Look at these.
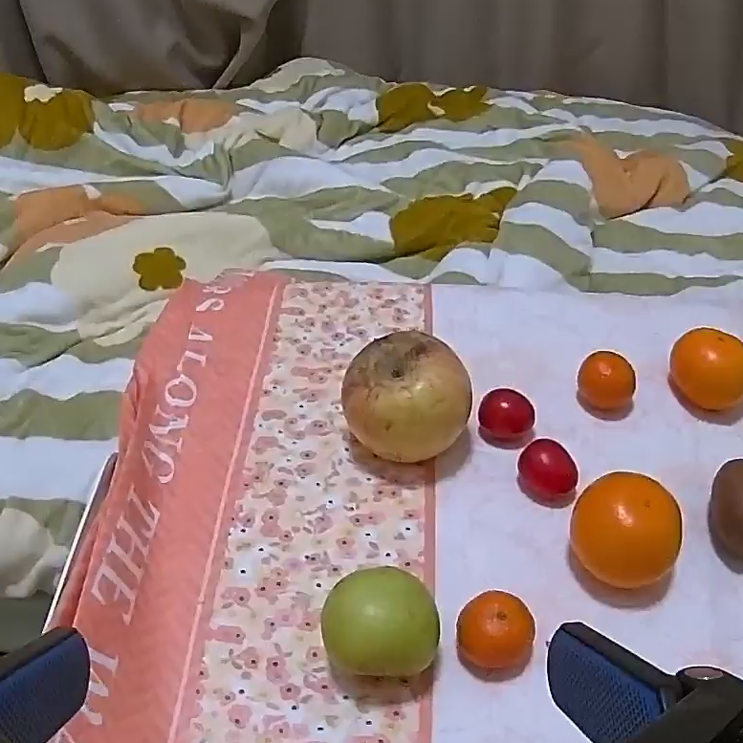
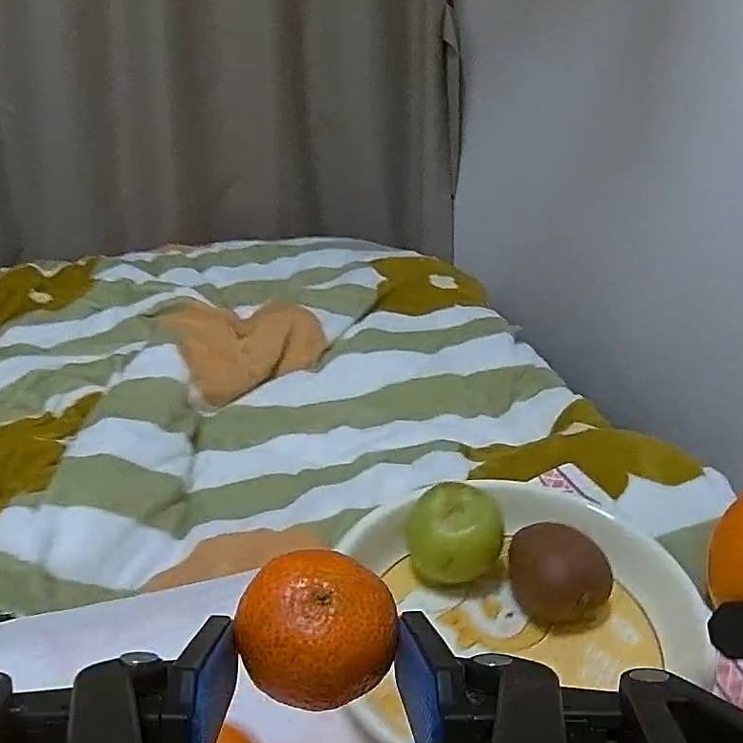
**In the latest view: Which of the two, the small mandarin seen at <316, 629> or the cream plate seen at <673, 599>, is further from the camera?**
the cream plate

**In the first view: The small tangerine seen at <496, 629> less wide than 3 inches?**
yep

